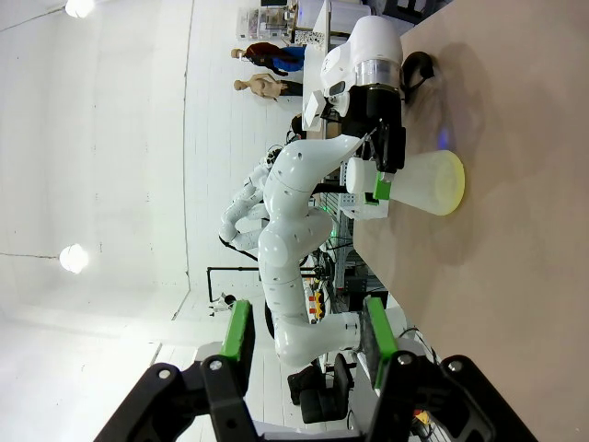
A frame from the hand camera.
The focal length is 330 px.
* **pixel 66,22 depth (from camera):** 309 cm
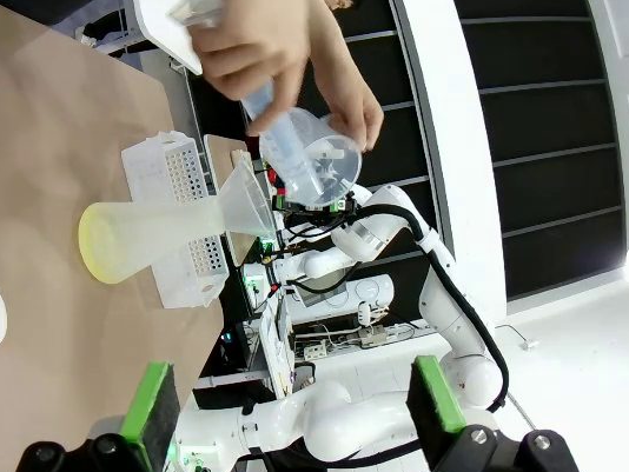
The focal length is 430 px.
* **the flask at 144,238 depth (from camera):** 46 cm
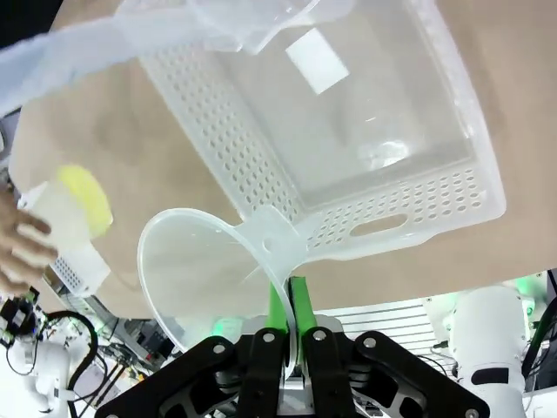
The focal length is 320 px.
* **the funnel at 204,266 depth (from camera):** 18 cm
